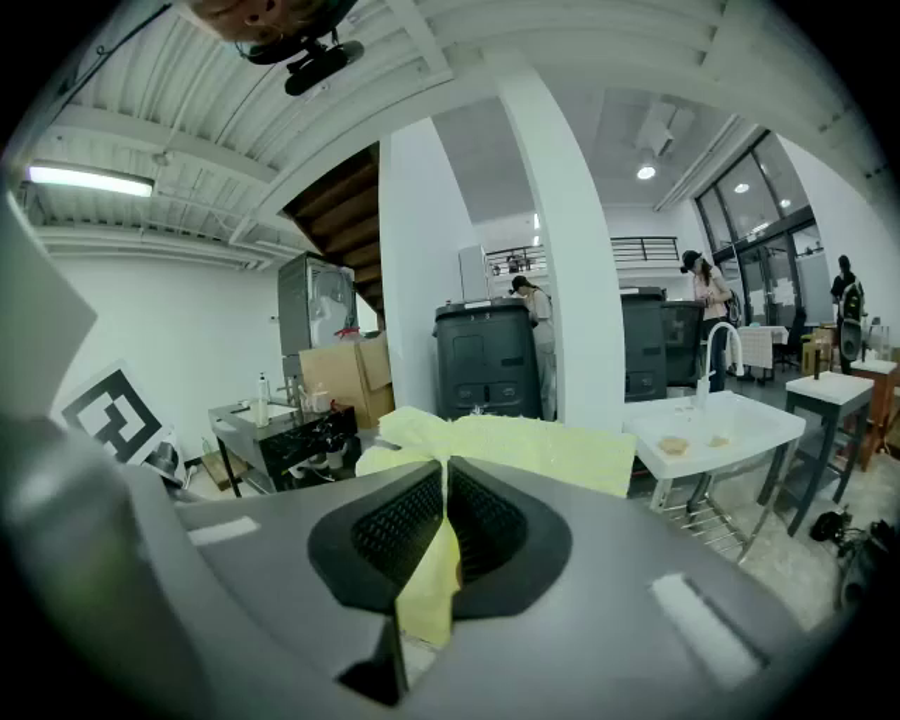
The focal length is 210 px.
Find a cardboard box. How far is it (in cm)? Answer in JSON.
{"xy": [355, 371], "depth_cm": 103.3}
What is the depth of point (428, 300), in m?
1.502
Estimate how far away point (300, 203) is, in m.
1.687
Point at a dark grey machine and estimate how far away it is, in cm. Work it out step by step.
Location: (485, 341)
Endpoints: (438, 363), (535, 357)
Apparent size = sqrt((535 - 438)^2 + (363 - 357)^2) = 97 px
True size ≈ 52.6 cm
Depth = focal length * true size / apparent size = 210 * 52.6 / 97 = 113.9 cm
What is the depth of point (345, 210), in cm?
181.0
